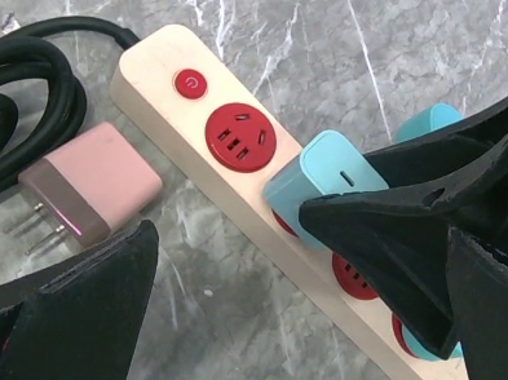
Query: If the plug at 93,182 were slid straight up to the top edge of the photo, would it still be in the right half?
Result: No.
Query: If you sort the plug and the teal socket block at 328,168 by negative x ascending, which is at index 0, the plug or the teal socket block at 328,168?
Result: The teal socket block.
Query: If we keep only the pixel columns to the right of the teal socket block at 328,168's center, is the beige power strip's center kept?
Result: No.
Query: If air were blown at the beige power strip from the photo's middle outward, which way would the beige power strip be pushed, left or right?
Result: Left.
